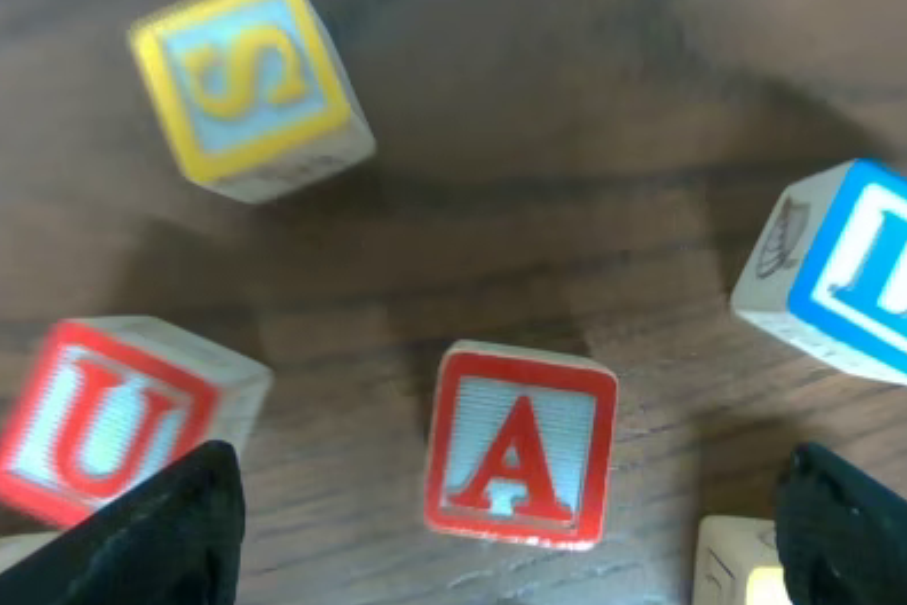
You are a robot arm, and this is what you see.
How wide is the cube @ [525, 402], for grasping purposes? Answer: Side to side, the width of the cube @ [525, 402] is about 1.1 inches.
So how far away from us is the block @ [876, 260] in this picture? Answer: The camera sees the block @ [876, 260] at a depth of 4.9 inches.
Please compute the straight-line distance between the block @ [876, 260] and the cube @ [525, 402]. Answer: The real-world distance between the block @ [876, 260] and the cube @ [525, 402] is approximately 2.5 inches.
